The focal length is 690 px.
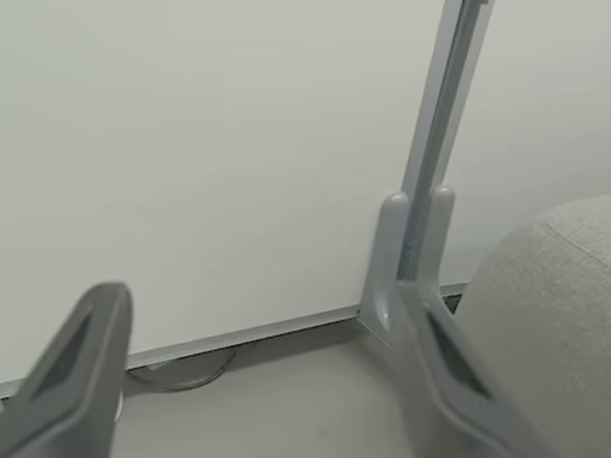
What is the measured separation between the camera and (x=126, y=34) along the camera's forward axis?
0.595m

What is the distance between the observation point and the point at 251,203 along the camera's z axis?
2.451 ft

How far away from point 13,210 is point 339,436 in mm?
446

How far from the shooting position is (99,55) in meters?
0.590

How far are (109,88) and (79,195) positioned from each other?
0.105 meters

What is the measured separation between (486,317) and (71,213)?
397 mm

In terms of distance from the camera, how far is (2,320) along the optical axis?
0.655 meters

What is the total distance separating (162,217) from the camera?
698 millimetres

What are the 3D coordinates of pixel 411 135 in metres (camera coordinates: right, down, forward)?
(0.124, -0.110, 0.827)

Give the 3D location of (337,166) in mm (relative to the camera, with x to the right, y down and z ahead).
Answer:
(36, -70, 788)

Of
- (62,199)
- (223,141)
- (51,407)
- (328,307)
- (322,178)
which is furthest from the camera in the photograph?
(328,307)

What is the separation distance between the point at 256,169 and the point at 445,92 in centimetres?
25.7

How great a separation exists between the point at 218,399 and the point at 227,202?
0.854ft

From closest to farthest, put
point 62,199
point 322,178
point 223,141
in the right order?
point 62,199 < point 223,141 < point 322,178

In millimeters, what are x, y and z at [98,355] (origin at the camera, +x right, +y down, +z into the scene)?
(-28, 17, 91)

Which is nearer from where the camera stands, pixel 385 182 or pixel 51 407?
pixel 51 407

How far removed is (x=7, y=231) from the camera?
0.617 m

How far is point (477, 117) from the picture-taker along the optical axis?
34.17 inches

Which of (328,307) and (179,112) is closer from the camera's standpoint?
(179,112)

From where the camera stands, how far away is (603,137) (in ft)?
3.339

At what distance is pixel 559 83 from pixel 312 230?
38.9cm

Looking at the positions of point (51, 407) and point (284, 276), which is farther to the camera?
point (284, 276)

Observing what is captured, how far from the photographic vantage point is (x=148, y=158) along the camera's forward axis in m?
0.658
